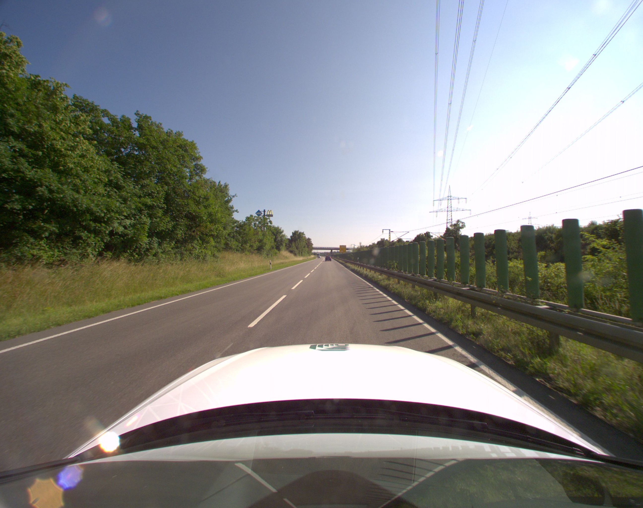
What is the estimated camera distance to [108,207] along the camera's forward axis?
10.7 metres

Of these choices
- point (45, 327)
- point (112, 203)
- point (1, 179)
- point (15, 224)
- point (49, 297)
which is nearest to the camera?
point (45, 327)

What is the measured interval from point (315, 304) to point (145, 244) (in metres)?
11.8

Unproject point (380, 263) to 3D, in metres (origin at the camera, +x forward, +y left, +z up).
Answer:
(15.22, -3.48, -0.69)

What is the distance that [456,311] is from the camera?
595 centimetres

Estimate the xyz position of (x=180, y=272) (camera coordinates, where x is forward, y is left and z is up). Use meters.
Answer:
(15.16, 9.16, -1.26)

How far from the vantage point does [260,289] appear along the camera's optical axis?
1150 centimetres

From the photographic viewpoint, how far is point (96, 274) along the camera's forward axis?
388 inches

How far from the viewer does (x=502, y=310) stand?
4115mm

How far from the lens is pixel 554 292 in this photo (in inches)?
272

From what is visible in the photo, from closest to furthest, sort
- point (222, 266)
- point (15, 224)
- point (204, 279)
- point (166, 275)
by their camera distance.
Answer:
1. point (15, 224)
2. point (166, 275)
3. point (204, 279)
4. point (222, 266)

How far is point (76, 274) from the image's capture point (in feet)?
29.5

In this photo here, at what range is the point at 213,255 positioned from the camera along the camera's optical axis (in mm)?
21871

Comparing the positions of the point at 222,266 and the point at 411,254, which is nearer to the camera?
the point at 411,254

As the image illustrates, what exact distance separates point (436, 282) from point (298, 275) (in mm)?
13386

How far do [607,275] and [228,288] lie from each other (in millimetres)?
13433

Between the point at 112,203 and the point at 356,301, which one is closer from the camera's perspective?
the point at 356,301

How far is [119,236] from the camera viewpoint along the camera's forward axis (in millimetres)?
14146

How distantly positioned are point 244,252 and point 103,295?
917 inches

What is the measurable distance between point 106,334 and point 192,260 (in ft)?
46.2

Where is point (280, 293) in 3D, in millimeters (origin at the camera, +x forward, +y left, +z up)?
(10295, 1940, -1709)

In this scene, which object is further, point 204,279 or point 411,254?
point 204,279

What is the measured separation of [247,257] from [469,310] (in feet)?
98.5
